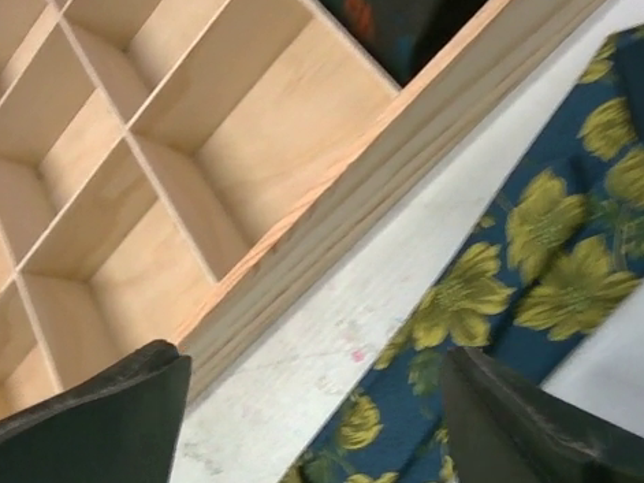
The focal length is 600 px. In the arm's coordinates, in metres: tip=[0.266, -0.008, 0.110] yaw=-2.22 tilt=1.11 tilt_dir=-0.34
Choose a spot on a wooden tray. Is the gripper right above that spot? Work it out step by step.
Wooden tray: pixel (144, 140)
Where the gripper would land: (458, 358)
Error right in the image: about -0.149 m
Error up in the image: about 0.112 m
Image right, in the arm's axes = (cos(yaw), sin(yaw)) = (cos(-2.22), sin(-2.22)) = (-0.605, -0.797)
Image up, in the arm's axes = (-sin(yaw), cos(yaw)) = (0.797, -0.605)
Move = error right * image right + error up * image up = -0.149 * (-0.605, -0.797) + 0.112 * (0.797, -0.605) = (0.179, 0.051) m
New position = tip + move = (0.266, -0.008) + (0.179, 0.051) = (0.445, 0.043) m
Length of the move = sqrt(0.179^2 + 0.051^2) = 0.186 m
Lined up (within 0.02 m)? 0.186 >= 0.02, so no
